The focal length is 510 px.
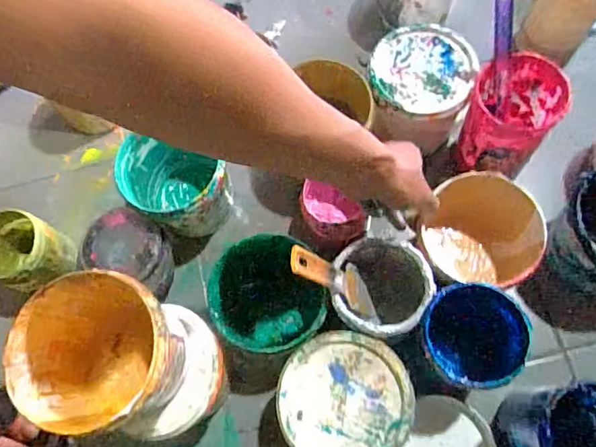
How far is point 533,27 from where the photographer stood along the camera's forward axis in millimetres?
649

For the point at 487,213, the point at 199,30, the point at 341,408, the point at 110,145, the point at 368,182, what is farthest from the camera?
the point at 110,145

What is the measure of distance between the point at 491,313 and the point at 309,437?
0.21 metres

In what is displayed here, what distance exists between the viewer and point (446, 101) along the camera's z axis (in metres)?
0.58

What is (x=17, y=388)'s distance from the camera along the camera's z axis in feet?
1.31

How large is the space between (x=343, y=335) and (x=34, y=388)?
0.904 feet

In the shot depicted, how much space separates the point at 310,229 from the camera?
1.921 ft

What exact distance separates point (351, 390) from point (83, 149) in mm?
527

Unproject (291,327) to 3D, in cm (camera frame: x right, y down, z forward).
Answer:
(-0.6, 10.6, 52.0)

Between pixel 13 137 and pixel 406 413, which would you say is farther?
pixel 13 137

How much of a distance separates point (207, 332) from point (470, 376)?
0.26 m

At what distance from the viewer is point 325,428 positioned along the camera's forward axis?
481 millimetres

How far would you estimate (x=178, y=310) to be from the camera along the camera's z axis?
525 millimetres

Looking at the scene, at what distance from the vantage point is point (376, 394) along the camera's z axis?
0.48 meters

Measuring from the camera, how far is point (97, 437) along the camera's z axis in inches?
23.90

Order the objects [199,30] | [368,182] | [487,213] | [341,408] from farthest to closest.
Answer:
[487,213] > [341,408] > [368,182] > [199,30]

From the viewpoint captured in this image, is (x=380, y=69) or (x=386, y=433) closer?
(x=386, y=433)

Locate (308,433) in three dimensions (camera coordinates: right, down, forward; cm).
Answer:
(1.0, 19.9, 48.1)

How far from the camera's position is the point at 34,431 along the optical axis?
59.6 centimetres

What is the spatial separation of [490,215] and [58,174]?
1.945 ft

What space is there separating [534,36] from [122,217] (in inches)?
22.56

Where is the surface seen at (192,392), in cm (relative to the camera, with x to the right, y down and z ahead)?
(-10.3, 16.5, 49.5)

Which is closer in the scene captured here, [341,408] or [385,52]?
[341,408]
